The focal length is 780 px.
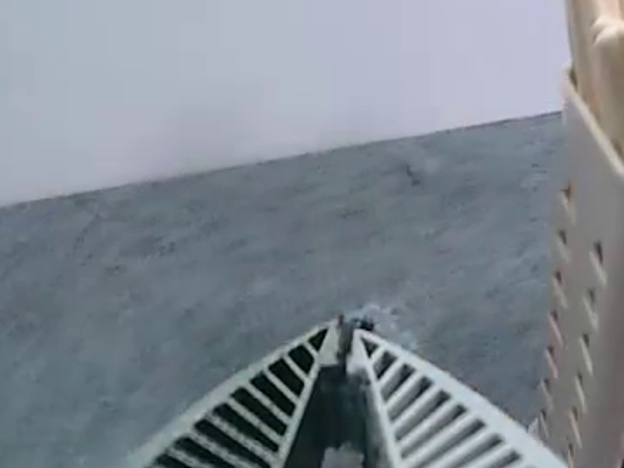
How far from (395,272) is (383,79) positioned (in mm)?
139

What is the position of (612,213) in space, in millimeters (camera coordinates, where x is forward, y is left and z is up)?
(177, -70, 5)

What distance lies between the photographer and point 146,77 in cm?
45.0

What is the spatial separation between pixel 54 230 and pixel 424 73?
238 millimetres

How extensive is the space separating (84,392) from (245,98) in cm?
19.8

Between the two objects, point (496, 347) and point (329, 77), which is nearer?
point (496, 347)

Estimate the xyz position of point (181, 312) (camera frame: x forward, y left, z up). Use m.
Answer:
(0.389, 0.063, -0.038)

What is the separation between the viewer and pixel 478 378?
334 mm

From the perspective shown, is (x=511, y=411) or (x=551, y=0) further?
(x=551, y=0)

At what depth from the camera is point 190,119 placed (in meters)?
0.469

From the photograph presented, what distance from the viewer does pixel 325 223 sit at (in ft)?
1.446

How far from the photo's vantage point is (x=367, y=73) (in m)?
0.474

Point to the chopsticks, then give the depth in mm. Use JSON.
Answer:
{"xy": [621, 28], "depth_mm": 146}

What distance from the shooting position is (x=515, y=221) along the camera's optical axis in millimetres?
426

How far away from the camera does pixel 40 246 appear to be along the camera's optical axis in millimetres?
450

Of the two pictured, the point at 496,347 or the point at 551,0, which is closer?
the point at 496,347

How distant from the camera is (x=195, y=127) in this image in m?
0.473

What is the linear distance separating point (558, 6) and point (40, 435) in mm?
371
